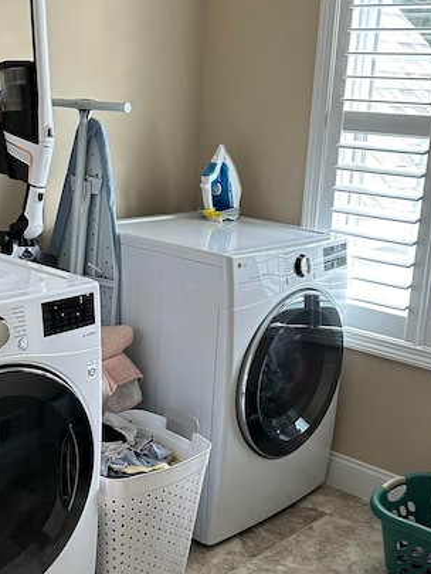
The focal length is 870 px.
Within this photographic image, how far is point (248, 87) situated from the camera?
10.5ft

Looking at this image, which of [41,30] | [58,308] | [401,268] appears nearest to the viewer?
[58,308]

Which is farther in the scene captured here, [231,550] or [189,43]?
[189,43]

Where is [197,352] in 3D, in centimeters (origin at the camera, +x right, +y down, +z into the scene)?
(-5, 19, 256)

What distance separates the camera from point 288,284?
266 cm

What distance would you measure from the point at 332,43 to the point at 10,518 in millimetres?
1867

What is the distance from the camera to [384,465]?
3.04m

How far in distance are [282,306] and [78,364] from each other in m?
0.84

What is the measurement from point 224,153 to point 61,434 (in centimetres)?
139

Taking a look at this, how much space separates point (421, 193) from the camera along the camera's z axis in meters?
2.77

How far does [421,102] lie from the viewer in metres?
2.75

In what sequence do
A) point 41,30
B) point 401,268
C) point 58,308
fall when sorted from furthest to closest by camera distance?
1. point 401,268
2. point 41,30
3. point 58,308

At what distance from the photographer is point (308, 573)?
2.62 metres

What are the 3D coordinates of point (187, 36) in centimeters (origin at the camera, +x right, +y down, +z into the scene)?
(-10, -92, 324)

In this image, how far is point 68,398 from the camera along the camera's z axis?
2006 mm

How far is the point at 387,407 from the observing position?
2996 mm

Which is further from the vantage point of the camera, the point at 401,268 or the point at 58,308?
the point at 401,268

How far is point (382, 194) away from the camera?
286 centimetres

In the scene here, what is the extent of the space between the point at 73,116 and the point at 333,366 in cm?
120

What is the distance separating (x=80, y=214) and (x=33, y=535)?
1031mm

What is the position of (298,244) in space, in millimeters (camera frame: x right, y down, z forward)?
(257, -131, 2722)

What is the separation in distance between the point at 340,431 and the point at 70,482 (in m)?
1.35

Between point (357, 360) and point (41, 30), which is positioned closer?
point (41, 30)
